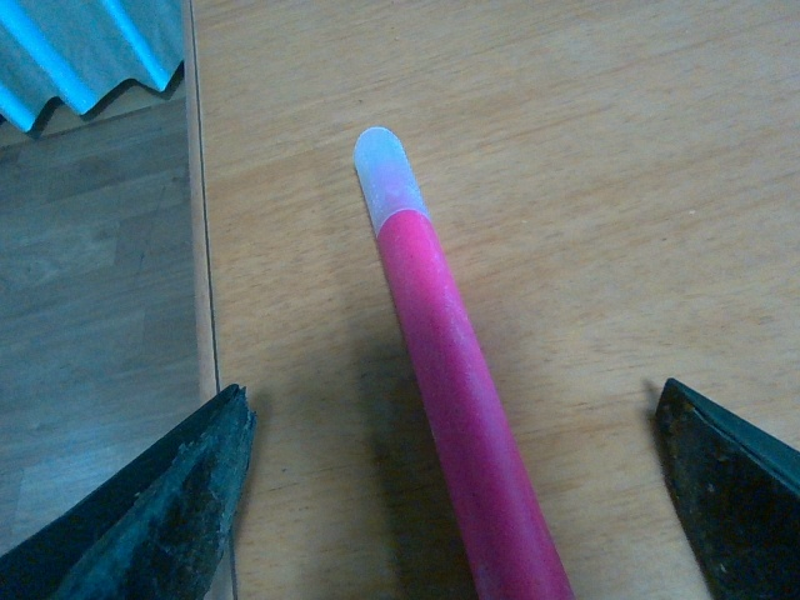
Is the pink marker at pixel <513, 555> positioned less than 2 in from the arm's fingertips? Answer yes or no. Yes
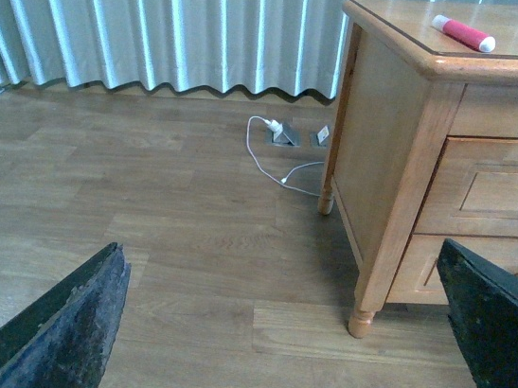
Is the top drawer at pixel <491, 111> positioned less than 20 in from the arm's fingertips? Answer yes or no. Yes
